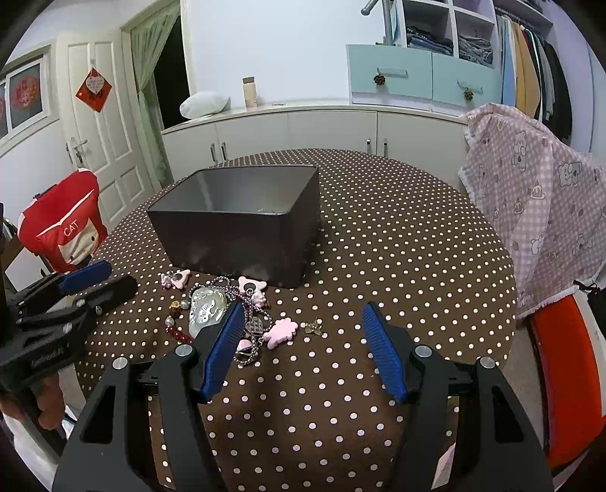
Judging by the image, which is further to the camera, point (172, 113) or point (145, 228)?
point (172, 113)

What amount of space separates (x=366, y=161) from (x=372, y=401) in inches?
15.47

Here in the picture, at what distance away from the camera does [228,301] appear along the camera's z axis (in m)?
0.167

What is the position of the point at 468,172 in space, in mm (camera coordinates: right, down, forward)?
(708, -318, 777)

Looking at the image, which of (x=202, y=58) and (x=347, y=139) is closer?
(x=347, y=139)

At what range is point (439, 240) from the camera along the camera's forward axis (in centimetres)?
21.2

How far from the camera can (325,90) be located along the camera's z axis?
113.5cm

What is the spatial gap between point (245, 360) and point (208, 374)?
3.10 inches

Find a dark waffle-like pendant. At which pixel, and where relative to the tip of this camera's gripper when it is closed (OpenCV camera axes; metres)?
[254,326], offset (-0.033, 0.017, 0.021)

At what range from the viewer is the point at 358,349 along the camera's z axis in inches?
5.47

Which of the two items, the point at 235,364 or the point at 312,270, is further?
the point at 312,270

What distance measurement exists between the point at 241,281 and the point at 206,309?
0.130 ft

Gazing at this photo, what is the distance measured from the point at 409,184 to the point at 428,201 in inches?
2.18

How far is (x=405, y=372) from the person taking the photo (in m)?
0.065

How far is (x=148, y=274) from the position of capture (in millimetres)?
208

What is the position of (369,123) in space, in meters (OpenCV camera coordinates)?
(0.269, -0.497, 0.826)

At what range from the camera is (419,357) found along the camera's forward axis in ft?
0.224

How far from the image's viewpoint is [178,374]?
0.059 meters
